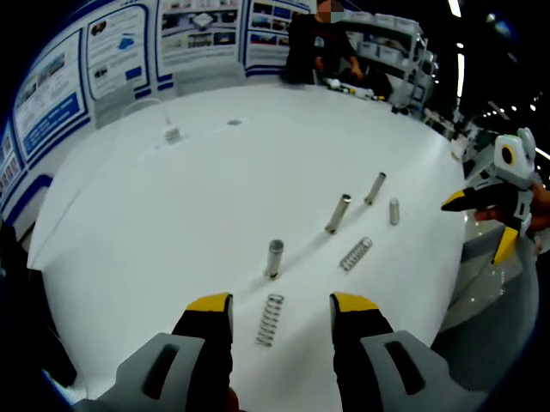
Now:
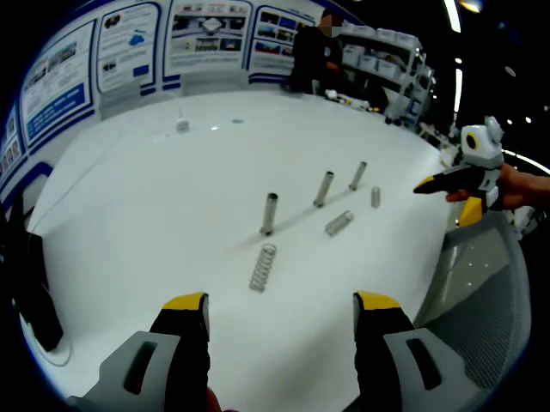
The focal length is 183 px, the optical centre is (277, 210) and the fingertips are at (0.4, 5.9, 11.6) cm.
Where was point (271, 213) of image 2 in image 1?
[276, 263]
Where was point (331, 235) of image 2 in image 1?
[347, 271]
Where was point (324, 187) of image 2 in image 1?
[338, 214]
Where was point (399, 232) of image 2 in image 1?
[419, 252]
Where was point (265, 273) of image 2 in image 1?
[272, 324]
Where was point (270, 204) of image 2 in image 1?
[273, 256]
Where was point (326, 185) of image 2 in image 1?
[341, 212]
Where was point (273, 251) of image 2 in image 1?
[281, 300]
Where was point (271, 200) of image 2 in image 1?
[275, 251]
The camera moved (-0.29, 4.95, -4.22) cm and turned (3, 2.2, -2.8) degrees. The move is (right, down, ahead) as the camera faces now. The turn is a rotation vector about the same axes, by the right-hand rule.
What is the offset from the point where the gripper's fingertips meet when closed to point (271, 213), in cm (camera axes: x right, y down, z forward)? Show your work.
Match in image 1: (276, 263)
Lens distortion: small
Corrected for the turn = (276, 263) rotated by (-3, -2.2, 2.8) degrees = (266, 273)
Shift in y = 273 - 213 = 60 px
Pixels from centre = 273 - 210 = 63 px
Depth = (focal length * move down - pixels from centre * move ahead) / shift = (183 * 4.95 - 63 * (-4.22)) / 60 = (905.85 - (-265.86)) / 60 = 1171.71 / 60 = 19.5 cm
Right of the camera = (x - centre x) * depth / focal length = (271 - 277) * 19.5 / 183 = -0.6 cm
Down from the camera = (y - centre y) * depth / focal length = (213 - 210) * 19.5 / 183 = 0.3 cm
Offset = (right, down, depth) - fingertips = (-0.6, 0.3, 19.5) - (0.4, 5.9, 11.6) = (-1.0, -5.6, 7.9) cm
Between the fingers? no
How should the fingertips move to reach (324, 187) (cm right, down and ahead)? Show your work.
Match in image 1: (338, 214)
Lens distortion: small
Corrected for the turn = (338, 214) rotated by (-3, -2.2, 2.8) degrees = (330, 226)
Shift in y = 226 - 187 = 39 px
Pixels from centre = 226 - 210 = 16 px
Depth = (focal length * move down - pixels from centre * move ahead) / shift = (183 * 4.95 - 16 * (-4.22)) / 39 = (905.85 - (-67.52)) / 39 = 973.37 / 39 = 25.0 cm
Right of the camera = (x - centre x) * depth / focal length = (324 - 277) * 25.0 / 183 = 6.4 cm
Down from the camera = (y - centre y) * depth / focal length = (187 - 210) * 25.0 / 183 = -3.1 cm
Offset = (right, down, depth) - fingertips = (6.4, -3.1, 25.0) - (0.4, 5.9, 11.6) = (6.0, -9.0, 13.4) cm
Between the fingers? no
